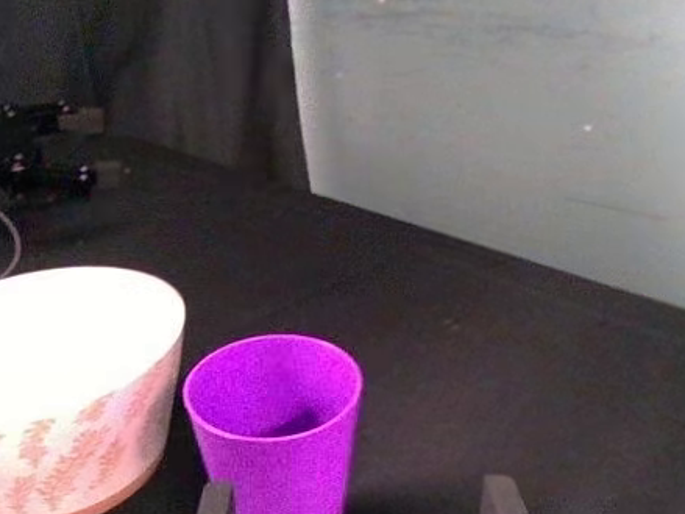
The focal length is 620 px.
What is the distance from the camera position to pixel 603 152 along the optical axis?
724mm

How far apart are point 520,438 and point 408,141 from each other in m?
0.65

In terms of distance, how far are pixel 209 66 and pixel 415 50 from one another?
1.065 feet

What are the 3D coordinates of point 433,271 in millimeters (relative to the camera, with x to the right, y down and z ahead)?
(69, 11, 479)

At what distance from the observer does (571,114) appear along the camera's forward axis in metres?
0.73

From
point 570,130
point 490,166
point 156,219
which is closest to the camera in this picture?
point 156,219

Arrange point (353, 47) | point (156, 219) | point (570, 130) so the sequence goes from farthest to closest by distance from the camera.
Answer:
point (353, 47) → point (570, 130) → point (156, 219)

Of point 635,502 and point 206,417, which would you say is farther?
point 635,502

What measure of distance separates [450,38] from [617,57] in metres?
0.21

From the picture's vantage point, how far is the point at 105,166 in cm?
41.9

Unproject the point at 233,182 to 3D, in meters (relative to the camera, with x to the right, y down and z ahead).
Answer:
(-0.125, -0.085, 0.697)

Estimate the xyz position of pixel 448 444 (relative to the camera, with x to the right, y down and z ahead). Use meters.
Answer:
(0.056, 0.098, 0.323)

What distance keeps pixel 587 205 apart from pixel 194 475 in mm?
621

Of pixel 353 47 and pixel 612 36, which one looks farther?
pixel 353 47

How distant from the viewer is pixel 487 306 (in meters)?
0.43

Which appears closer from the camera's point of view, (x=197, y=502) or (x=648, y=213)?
(x=197, y=502)

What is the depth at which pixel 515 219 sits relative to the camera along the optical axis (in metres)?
0.83

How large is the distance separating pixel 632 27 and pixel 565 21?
0.07 meters

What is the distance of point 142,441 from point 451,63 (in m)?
0.69

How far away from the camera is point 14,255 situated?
512mm

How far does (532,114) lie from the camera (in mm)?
767

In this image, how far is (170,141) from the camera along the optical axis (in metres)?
0.97

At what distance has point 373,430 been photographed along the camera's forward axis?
333mm
